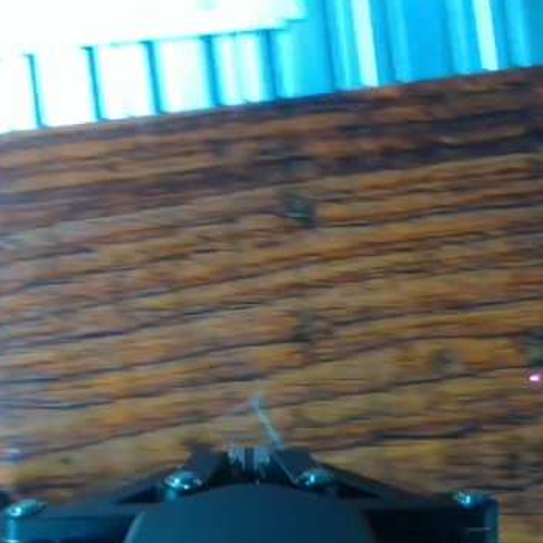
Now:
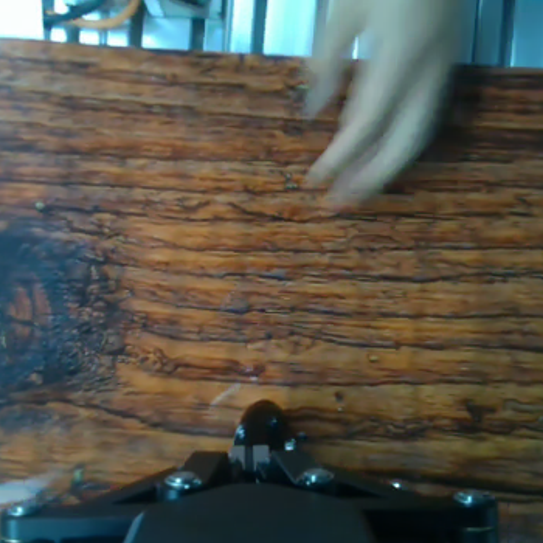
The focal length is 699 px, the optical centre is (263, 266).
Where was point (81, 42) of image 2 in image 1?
out of view
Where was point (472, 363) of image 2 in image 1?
[187, 403]
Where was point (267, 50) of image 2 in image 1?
out of view
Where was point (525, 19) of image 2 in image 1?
[175, 64]
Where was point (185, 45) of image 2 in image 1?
out of view
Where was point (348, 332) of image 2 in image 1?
[62, 396]
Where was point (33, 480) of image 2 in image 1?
out of view
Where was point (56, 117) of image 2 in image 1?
out of view
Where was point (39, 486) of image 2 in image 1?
out of view
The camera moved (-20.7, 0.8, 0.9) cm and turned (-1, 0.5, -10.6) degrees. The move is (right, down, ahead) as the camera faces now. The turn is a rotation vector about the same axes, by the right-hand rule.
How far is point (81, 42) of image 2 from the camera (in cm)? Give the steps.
Match in image 1: out of view, so can't triangulate
Depth by eye ≈ 45.5 cm
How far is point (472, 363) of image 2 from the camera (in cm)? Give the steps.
Match in image 1: (187, 403)
Lens distortion: small
Corrected for the turn = (187, 403) rotated by (1, -0.5, 10.6) degrees = (158, 374)
Shift in x = 158 − 472 = -314 px
Pixels from centre = 158 − 263 = -105 px
Depth = (focal length × move right − pixels from centre × move ahead) / shift = (699 × (-20.7) − (-105) × 0.9) / (-314) = (-14469.3 − (-94.5)) / (-314) = -14374.8 / (-314) = 45.8 cm
